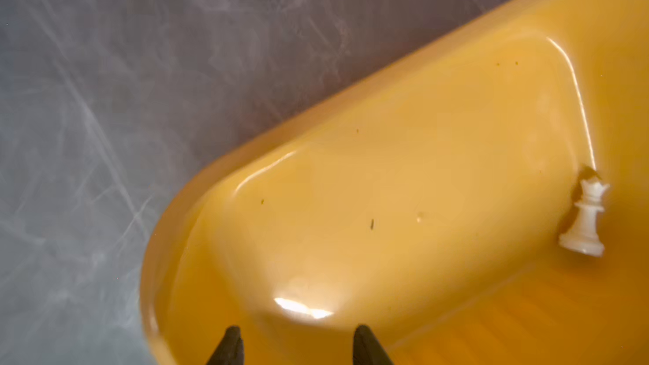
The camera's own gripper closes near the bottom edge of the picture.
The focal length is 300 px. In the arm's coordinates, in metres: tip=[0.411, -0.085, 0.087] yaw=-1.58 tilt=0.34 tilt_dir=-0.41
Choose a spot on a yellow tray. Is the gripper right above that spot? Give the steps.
Yellow tray: pixel (385, 215)
Where the gripper would land: (278, 254)
Gap right in the picture ≈ 0.059 m
Gap up in the picture ≈ 0.018 m
Picture right, in the arm's axes = (cos(yaw), sin(yaw)) = (cos(-1.58), sin(-1.58)) = (-0.009, -1.000)
Picture up, in the arm's axes = (-sin(yaw), cos(yaw)) = (1.000, -0.009)
Move = gap right · picture right + gap up · picture up = 0.059 · (-0.009, -1.000) + 0.018 · (1.000, -0.009) = (0.017, -0.059) m
New position = tip + move = (0.411, -0.085) + (0.017, -0.059) = (0.428, -0.144) m
Distance to move = √(0.017² + (-0.059)²) = 0.061 m
Lined up (within 0.02 m)? 0.061 ≥ 0.02, so no
